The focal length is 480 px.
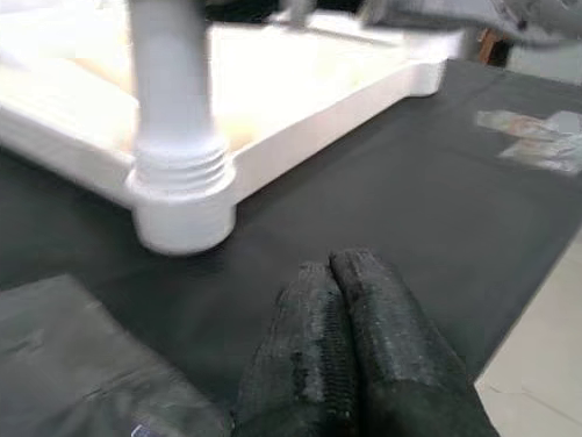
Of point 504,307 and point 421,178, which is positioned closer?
point 504,307

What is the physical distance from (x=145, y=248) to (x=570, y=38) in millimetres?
215

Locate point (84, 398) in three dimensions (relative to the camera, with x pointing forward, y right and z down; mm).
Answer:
(169, -75, 65)

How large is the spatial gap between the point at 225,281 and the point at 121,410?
0.08 m

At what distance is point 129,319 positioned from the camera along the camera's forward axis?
0.20 meters

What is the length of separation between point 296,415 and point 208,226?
0.19 m

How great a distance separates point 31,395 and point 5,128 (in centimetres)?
21.5

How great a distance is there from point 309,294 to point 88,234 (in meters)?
0.20

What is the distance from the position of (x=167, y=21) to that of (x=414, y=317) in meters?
0.17

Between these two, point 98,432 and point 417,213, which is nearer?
point 98,432

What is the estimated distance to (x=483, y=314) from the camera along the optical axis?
221 millimetres

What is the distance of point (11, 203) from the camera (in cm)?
26.4

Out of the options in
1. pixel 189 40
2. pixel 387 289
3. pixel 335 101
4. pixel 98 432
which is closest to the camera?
pixel 387 289

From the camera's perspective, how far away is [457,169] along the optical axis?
0.34 meters

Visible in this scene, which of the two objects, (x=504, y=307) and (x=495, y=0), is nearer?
(x=495, y=0)

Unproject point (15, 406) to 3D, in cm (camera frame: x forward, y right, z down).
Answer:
(16.5, -9.7, 6.6)

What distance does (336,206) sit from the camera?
28.8 centimetres

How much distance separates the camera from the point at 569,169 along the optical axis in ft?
1.15

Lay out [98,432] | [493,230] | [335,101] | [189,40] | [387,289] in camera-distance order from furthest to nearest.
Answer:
1. [335,101]
2. [493,230]
3. [189,40]
4. [98,432]
5. [387,289]

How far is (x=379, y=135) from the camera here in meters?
0.38

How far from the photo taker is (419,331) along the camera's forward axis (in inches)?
2.67

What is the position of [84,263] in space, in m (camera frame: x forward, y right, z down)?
(0.229, -0.101, 0.022)

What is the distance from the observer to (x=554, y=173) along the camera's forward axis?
34.3cm
